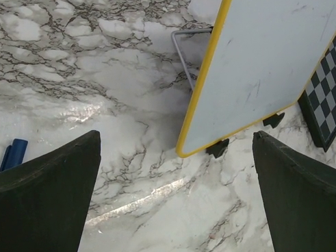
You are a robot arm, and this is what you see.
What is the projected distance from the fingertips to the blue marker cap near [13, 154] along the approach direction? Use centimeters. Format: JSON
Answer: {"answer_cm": 2.7}
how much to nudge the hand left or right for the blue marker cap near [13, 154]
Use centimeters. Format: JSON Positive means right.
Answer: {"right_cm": -13.9}
